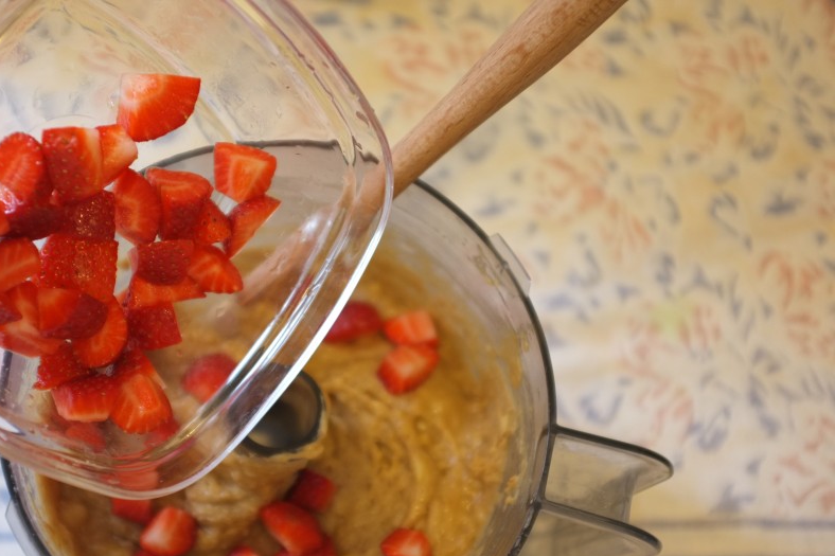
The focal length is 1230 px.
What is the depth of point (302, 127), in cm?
36.5
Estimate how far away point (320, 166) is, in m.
0.36
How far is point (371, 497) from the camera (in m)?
0.41
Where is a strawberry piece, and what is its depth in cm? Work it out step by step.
Location: (155, 103)
Edges: (116, 117), (200, 88)
Span in the image = sqrt((200 - 116)^2 + (117 - 88)^2) = 89 px
Real span ≈ 2.5 cm
Distance from the camera = focal length * real span / span in the image = 1230 * 2.5 / 89 = 34.6 cm
